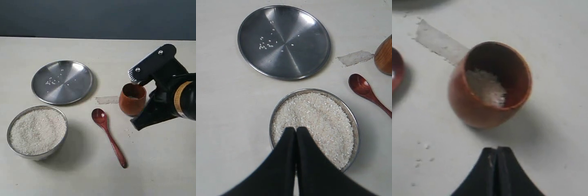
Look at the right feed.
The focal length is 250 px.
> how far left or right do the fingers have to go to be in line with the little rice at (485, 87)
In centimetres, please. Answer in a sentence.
To be in line with the little rice at (485, 87), the fingertips should slide 1.2cm left.
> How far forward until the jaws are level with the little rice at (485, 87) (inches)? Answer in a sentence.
The forward offset of the little rice at (485, 87) from the gripper's fingertips along the tool axis is 6.1in.
